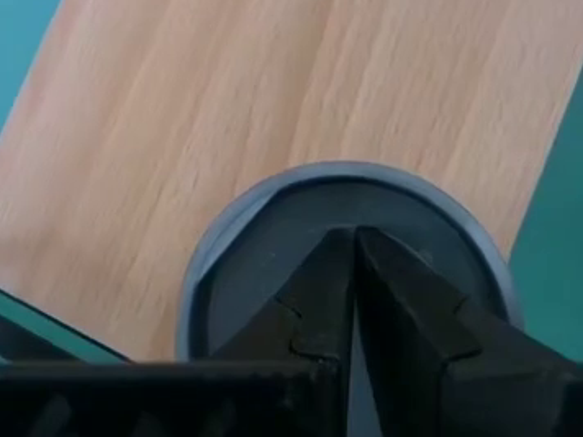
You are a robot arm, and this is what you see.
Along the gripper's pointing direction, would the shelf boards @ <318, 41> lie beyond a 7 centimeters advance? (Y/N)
Y.
